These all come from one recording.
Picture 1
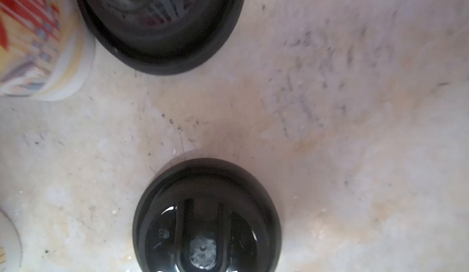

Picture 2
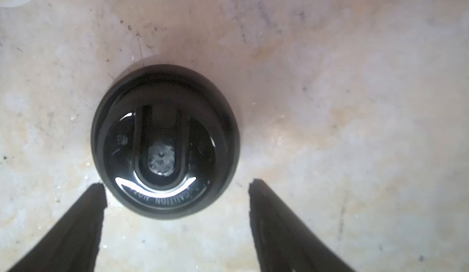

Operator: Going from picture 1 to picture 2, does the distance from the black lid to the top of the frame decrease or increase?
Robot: decrease
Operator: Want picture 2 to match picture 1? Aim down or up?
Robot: up
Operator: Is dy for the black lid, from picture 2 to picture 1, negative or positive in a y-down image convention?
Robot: positive
